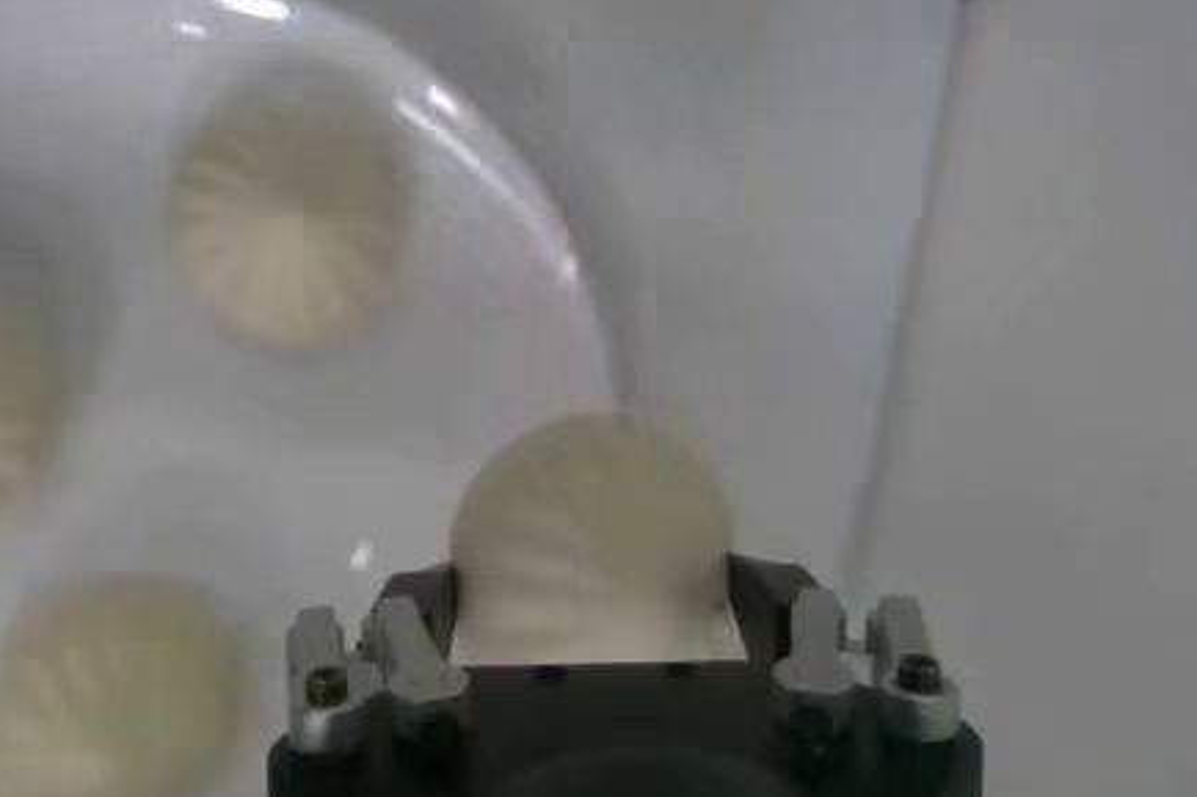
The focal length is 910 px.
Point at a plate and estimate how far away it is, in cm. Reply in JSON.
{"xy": [45, 117], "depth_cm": 29.1}
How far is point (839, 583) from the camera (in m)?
0.45
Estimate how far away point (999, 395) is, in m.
0.48
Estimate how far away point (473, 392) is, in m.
0.36
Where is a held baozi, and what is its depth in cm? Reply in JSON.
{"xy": [591, 528], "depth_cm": 24.2}
